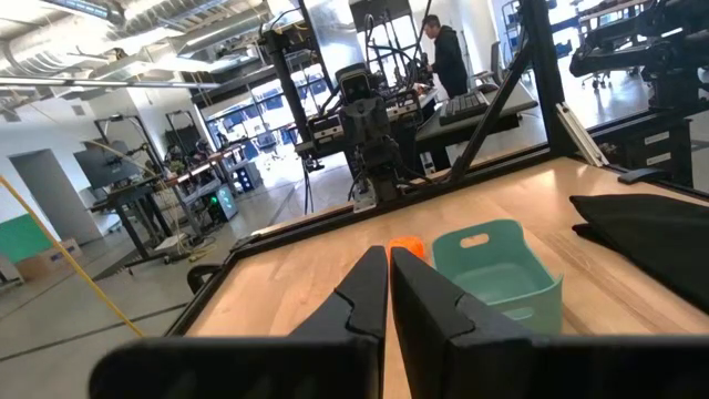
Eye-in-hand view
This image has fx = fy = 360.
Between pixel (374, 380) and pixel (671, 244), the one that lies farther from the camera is pixel (671, 244).
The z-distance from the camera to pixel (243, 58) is 492.2 centimeters.
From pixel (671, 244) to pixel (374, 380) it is 42.6 centimeters.
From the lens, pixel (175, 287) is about 295.1 centimeters away.
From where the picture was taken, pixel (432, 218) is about 62.9 centimeters away.
